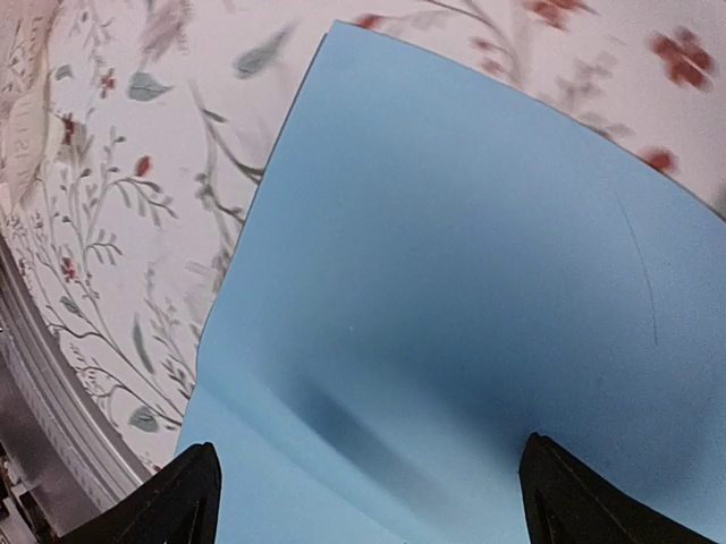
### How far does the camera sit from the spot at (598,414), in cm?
about 8.4 cm

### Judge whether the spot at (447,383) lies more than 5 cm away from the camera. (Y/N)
Y

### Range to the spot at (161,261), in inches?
about 5.3 in

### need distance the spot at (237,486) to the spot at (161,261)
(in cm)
about 10.0 cm

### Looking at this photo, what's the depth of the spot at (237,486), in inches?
about 5.6 in

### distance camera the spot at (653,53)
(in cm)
about 6.5 cm

